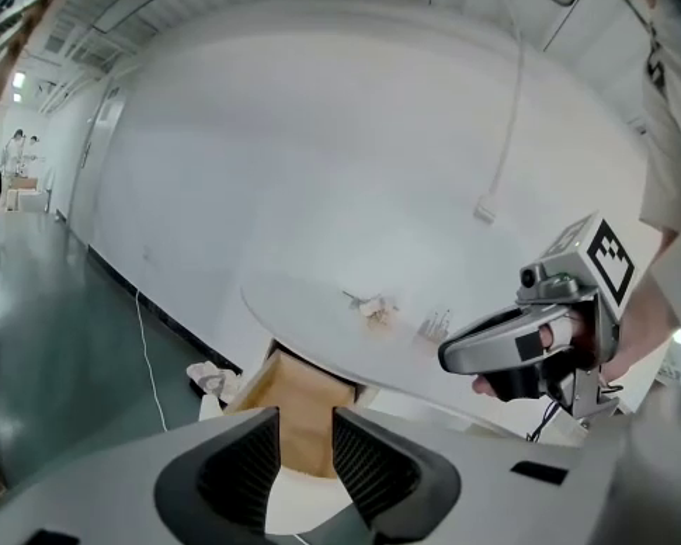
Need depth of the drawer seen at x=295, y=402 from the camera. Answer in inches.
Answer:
18.1
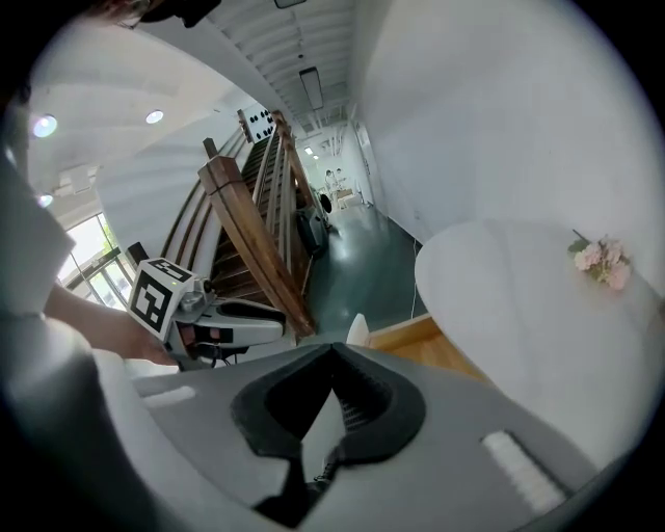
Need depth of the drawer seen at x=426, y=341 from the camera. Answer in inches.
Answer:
15.8
